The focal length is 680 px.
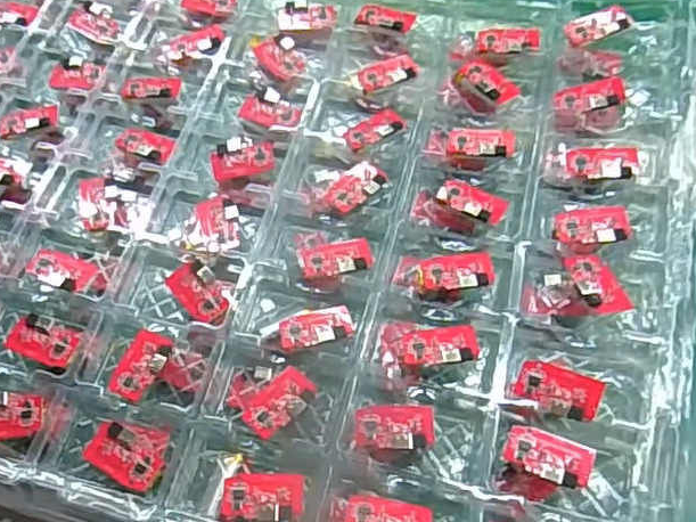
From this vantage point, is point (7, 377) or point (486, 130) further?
point (486, 130)

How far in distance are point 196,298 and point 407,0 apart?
0.256 metres

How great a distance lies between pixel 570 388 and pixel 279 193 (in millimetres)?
183

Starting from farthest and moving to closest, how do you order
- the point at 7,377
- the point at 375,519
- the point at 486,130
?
1. the point at 486,130
2. the point at 7,377
3. the point at 375,519

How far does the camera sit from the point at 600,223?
0.369 meters

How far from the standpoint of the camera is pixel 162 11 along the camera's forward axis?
47.0cm

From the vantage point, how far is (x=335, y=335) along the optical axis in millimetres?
335

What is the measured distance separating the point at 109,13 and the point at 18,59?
6.8cm

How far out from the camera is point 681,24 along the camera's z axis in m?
0.430

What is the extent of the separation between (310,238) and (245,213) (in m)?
0.040

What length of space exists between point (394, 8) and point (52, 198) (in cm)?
25.2

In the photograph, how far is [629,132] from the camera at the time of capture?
1.342ft

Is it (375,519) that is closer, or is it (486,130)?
(375,519)

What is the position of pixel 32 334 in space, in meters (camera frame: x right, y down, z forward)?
(-0.162, 0.038, 0.331)

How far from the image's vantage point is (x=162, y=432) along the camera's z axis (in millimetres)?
320

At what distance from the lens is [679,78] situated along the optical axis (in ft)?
1.356

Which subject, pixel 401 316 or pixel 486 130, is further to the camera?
pixel 486 130

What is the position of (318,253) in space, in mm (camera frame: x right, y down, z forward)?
(-18, -2, 364)

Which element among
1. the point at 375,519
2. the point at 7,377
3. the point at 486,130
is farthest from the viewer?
the point at 486,130

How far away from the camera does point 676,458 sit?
1.086 ft

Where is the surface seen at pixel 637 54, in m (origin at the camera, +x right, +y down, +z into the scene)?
(0.164, -0.117, 0.432)

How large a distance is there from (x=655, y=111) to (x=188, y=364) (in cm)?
29.3

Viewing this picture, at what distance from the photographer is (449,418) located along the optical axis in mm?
325
